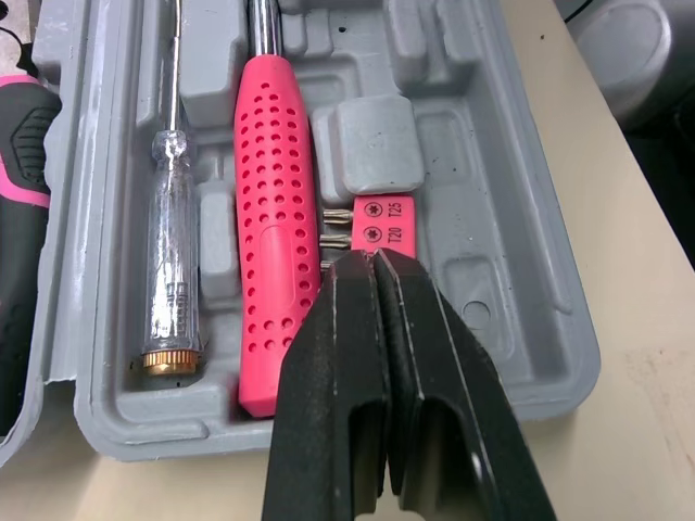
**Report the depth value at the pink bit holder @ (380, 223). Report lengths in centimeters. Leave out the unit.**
11

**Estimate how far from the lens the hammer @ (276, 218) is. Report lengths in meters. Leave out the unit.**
0.11

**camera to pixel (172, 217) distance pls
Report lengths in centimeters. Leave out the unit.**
12

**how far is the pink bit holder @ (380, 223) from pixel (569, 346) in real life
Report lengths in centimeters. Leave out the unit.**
6

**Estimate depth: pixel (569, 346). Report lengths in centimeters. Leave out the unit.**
10

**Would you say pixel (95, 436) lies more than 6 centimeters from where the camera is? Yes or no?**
Yes

